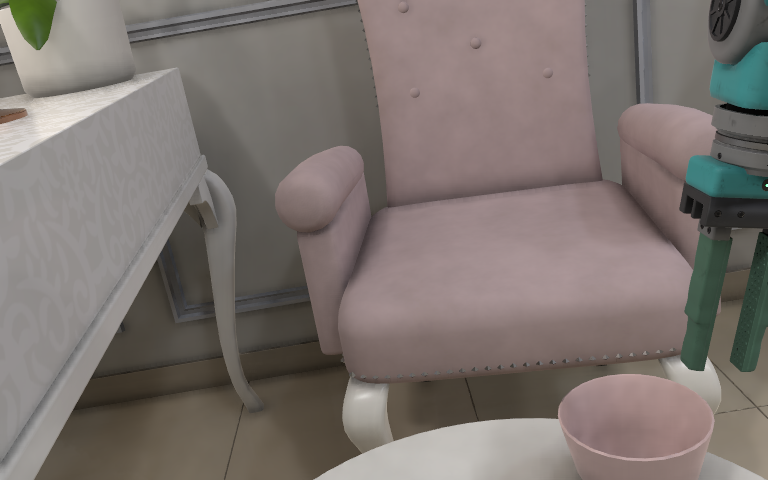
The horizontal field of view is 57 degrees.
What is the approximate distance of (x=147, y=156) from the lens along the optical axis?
0.985 meters

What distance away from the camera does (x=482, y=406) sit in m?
1.441

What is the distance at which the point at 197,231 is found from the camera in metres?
1.572

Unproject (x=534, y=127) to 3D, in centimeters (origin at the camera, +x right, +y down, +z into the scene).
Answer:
(27.4, -20.5, 128.2)

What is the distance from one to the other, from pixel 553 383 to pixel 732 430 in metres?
0.350

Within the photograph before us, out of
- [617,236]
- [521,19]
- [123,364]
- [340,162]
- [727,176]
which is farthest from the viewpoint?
[123,364]

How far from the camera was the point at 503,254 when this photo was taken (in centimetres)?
101.8

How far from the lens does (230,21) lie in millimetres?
1423

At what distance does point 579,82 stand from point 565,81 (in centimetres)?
2.5

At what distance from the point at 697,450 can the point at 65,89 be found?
1049 mm

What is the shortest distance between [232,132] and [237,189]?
126 mm

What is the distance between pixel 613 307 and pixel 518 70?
53.6cm

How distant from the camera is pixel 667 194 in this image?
1007mm

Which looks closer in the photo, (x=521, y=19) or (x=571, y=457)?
(x=571, y=457)

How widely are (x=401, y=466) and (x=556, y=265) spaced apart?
446 mm

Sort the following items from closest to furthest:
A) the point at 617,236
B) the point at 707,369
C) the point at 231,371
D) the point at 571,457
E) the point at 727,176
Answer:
1. the point at 727,176
2. the point at 571,457
3. the point at 707,369
4. the point at 617,236
5. the point at 231,371

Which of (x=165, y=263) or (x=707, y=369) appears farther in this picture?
(x=165, y=263)

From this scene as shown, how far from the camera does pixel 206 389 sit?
1.688 meters

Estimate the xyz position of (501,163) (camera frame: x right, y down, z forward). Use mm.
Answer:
(218, -142, 1306)

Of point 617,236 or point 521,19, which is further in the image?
point 521,19

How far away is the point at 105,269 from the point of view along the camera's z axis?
73.1 centimetres

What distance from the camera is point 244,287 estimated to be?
162.2 cm

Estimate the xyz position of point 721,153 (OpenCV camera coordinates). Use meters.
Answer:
(0.216, -0.055, 0.450)
